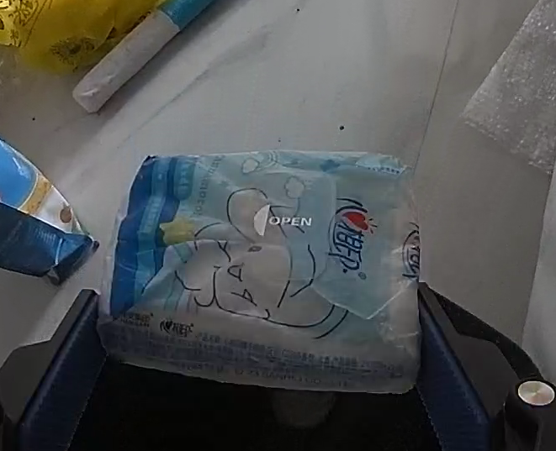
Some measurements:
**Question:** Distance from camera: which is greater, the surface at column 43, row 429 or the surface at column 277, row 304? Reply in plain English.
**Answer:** The surface at column 277, row 304, I'd say.

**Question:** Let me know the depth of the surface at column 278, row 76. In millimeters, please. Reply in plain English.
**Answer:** Roughly 662mm from the viewpoint.

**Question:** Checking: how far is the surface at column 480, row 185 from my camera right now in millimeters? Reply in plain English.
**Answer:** It's 543mm away.

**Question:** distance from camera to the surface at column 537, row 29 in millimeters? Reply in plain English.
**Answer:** 596mm from the camera.

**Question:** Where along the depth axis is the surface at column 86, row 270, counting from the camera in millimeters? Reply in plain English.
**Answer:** Estimated at 616mm.

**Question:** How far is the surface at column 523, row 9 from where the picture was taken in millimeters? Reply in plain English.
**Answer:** The surface at column 523, row 9 sits about 616mm away.

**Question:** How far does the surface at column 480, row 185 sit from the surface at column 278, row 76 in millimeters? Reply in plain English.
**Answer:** I'd say 298mm.

